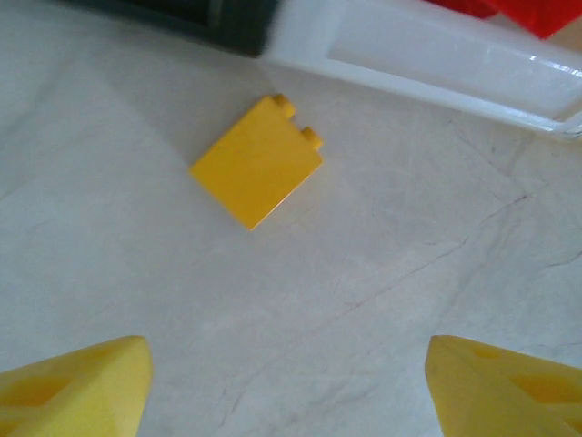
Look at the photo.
Question: The desk at [427, 237] or the black bin at [226, 24], which one's closer?
Answer: I'd say the black bin.

Question: The white bin at [418, 51] or the spot at pixel [63, 391], which one's closer?
Answer: I'd say the spot at pixel [63, 391].

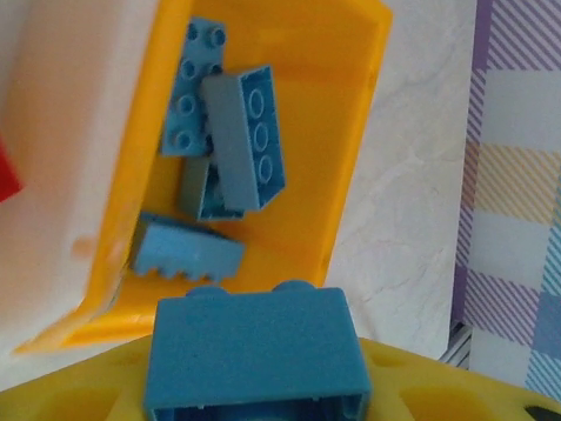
Question: The blue brick at [255, 372] or the yellow bin at [285, 19], which one's closer?
Answer: I'd say the blue brick.

Question: The spot at pixel [218, 173] or the spot at pixel [413, 49], which one's closer?
Answer: I'd say the spot at pixel [218, 173].

